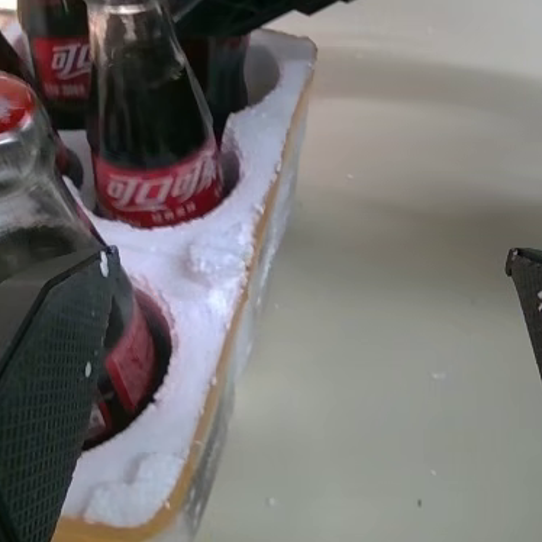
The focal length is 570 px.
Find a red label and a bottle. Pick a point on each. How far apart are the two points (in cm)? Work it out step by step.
Red label: pixel (173, 194), depth: about 21.0 cm
Bottle: pixel (151, 136), depth: about 19.6 cm
Offset in the image plane: about 2.0 cm
Depth offset = 21.0 - 19.6 = 1.4 cm
Distance = sqrt(offset in the image plane^2 + depth offset^2) = sqrt(2.0^2 + 1.4^2) = 2.4 cm
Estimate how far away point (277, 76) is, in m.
0.27
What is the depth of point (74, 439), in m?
0.08
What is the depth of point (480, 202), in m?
0.35
